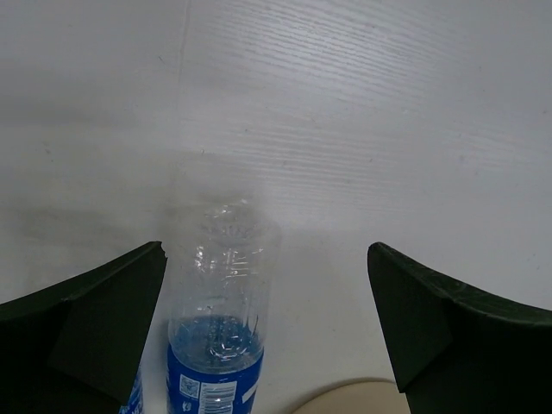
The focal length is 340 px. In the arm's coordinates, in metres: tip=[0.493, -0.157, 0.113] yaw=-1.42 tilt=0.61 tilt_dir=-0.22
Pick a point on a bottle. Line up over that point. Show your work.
Bottle: pixel (217, 325)
Spot straight below the gripper: (238, 195)
Offset right in the image: about -0.021 m
Offset up in the image: about -0.095 m
Image right, in the arm's axes = (cos(yaw), sin(yaw)) = (cos(-1.42), sin(-1.42)) = (0.150, -0.989)
Image up, in the arm's axes = (-sin(yaw), cos(yaw)) = (0.989, 0.150)
Move = offset right * image right + offset up * image up = -0.021 * (0.150, -0.989) + (-0.095) * (0.989, 0.150) = (-0.097, 0.007) m
Goal = tip + move = (0.493, -0.157) + (-0.097, 0.007) = (0.396, -0.150) m
Distance to move = sqrt((-0.097)^2 + 0.007^2) = 0.097 m
Lined up to begin with (within 0.02 m)? 0.097 >= 0.02, so no
